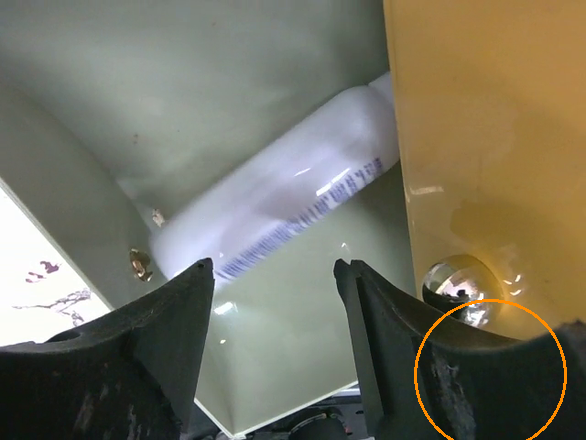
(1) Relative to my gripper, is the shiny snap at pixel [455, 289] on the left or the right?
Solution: Right.
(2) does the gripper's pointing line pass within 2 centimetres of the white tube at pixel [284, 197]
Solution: Yes.
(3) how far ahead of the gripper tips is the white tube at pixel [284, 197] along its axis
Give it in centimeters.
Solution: 3.3 centimetres.
